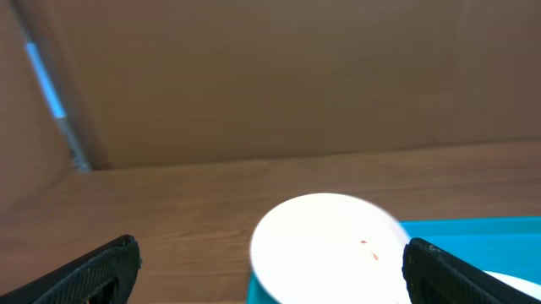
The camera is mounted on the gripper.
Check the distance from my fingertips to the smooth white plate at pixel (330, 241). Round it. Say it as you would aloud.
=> twenty-nine centimetres
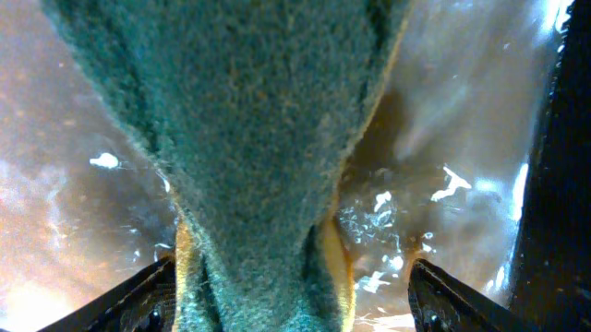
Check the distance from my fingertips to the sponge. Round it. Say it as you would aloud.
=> six centimetres
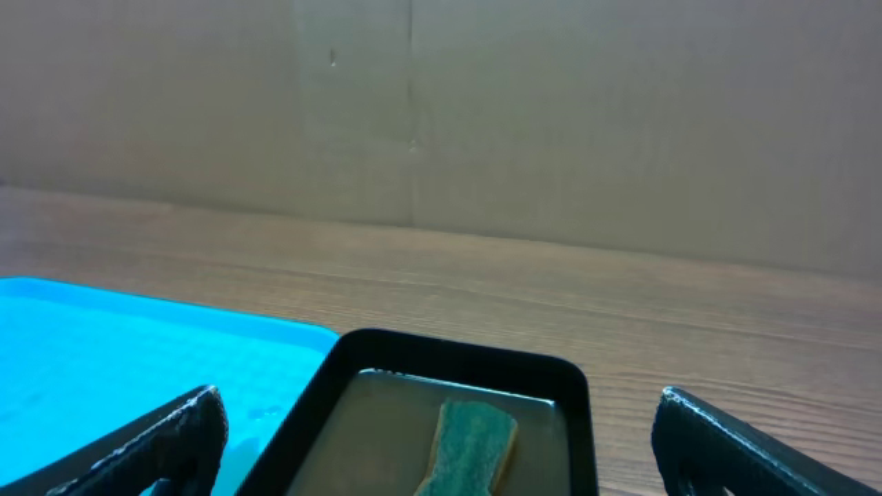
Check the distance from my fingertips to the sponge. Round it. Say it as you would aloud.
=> twenty-one centimetres
